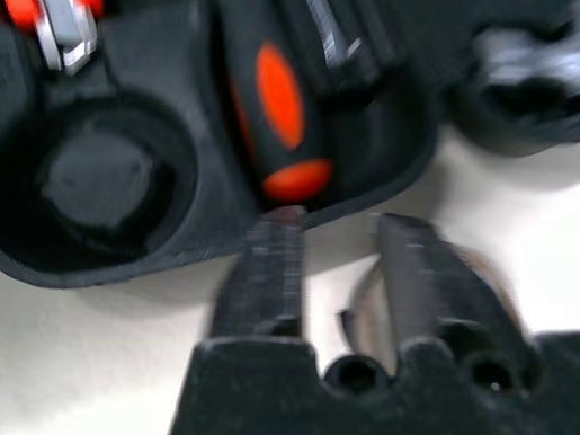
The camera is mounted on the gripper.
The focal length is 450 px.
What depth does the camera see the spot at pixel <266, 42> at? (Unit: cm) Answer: 14.0
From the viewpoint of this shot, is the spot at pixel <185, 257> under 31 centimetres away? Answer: Yep.
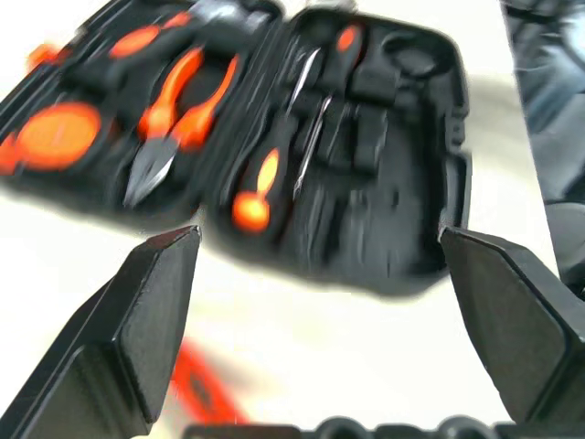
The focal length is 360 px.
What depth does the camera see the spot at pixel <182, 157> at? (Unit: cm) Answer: 23.1
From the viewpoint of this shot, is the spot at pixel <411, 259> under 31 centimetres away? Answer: Yep.
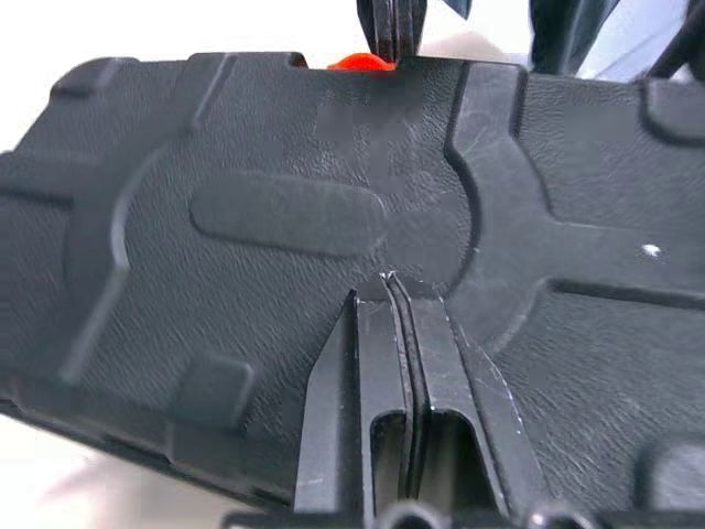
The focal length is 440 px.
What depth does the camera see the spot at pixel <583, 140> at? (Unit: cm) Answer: 12.7
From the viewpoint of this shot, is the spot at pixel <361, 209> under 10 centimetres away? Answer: Nope.
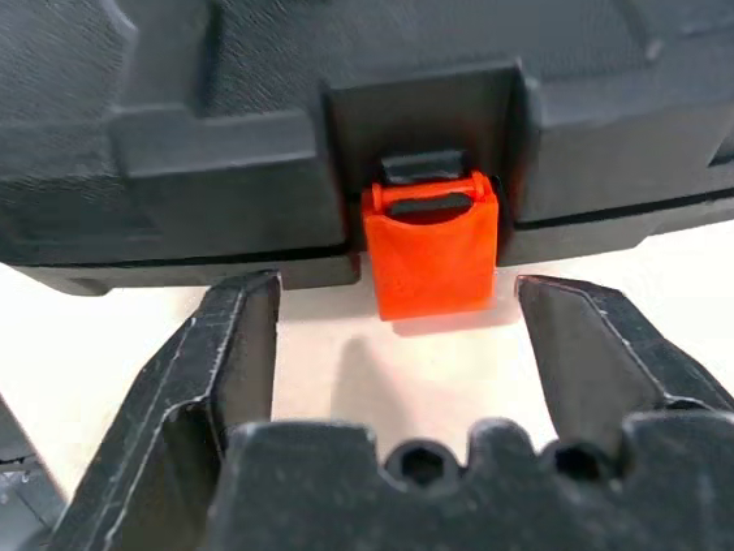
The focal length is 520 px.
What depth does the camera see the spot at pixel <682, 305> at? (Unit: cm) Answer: 12.5
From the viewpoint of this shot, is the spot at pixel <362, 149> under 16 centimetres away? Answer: Yep.
